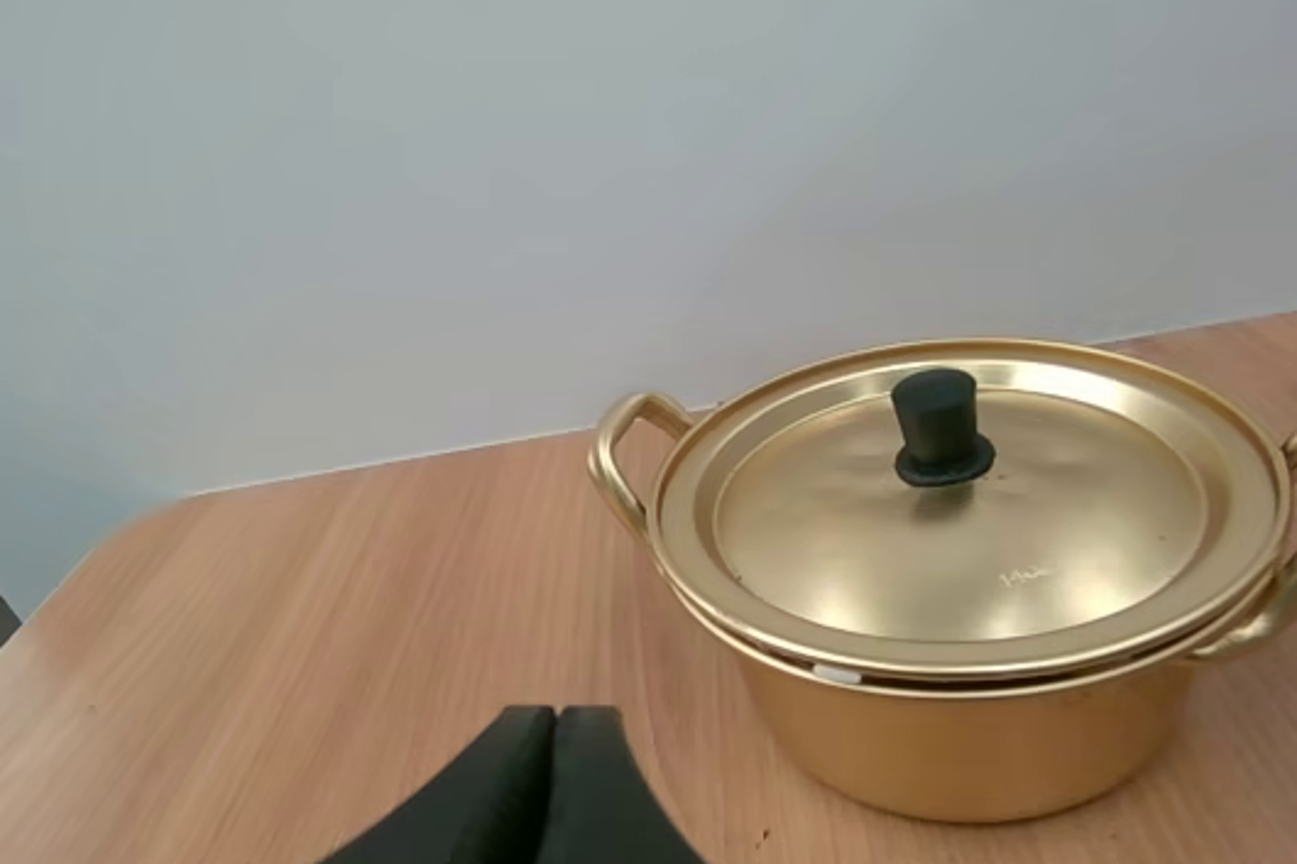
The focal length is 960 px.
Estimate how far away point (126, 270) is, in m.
0.46
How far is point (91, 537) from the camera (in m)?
0.54
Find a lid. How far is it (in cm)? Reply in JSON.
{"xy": [931, 510], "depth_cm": 25.1}
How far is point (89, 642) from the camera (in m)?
0.42
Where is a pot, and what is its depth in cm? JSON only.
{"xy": [970, 559], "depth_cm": 23.4}
